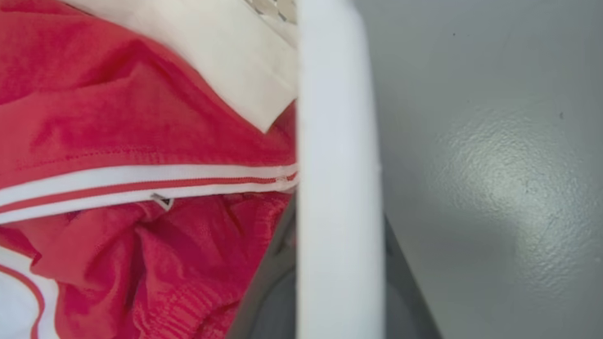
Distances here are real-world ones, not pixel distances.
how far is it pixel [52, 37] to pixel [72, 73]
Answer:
0.7 inches
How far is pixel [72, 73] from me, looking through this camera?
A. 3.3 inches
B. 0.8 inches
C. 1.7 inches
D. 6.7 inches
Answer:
D
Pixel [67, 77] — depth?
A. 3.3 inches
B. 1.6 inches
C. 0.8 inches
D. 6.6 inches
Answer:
D
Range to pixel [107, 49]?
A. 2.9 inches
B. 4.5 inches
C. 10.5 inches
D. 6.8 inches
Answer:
D
